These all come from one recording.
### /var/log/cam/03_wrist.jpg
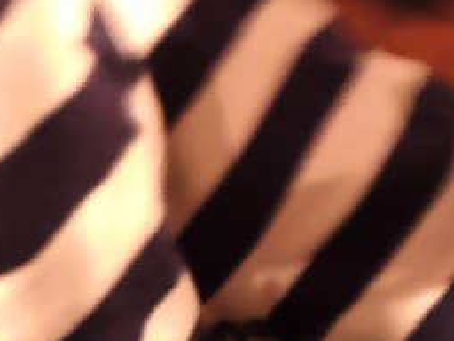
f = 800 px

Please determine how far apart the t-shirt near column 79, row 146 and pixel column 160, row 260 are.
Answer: 2.4 centimetres
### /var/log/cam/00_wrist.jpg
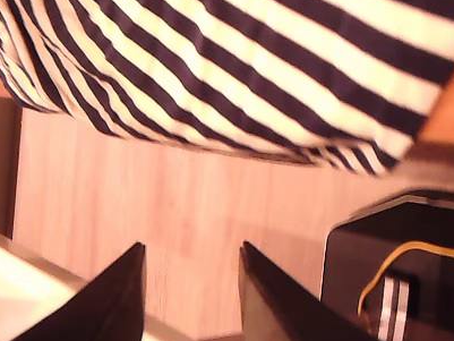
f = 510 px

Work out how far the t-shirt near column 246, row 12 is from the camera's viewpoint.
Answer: 25.5 centimetres
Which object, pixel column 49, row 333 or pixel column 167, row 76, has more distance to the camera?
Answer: Pixel column 167, row 76
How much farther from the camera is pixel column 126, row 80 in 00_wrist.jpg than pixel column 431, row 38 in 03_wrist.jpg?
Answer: 12.6 centimetres
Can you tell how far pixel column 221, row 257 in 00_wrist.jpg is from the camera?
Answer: 130.1 centimetres
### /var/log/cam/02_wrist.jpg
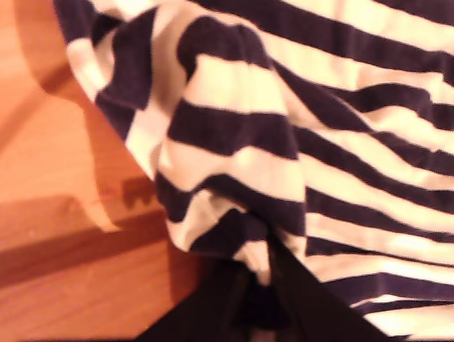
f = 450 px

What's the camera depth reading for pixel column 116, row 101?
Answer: 11.4 centimetres
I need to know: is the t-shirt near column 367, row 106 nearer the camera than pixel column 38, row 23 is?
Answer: No
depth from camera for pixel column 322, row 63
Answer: 14.7 centimetres
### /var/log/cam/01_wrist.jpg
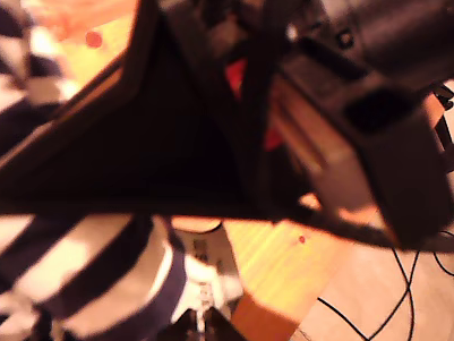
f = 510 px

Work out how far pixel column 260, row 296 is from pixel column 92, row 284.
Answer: 18.0 centimetres
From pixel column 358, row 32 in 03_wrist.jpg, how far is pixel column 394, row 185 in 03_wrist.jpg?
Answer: 4.9 centimetres
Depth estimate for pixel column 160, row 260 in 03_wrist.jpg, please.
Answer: 13.7 centimetres
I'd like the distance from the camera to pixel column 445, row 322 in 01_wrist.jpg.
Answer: 192.2 centimetres
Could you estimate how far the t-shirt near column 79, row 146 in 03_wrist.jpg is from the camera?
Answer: 13.7 centimetres
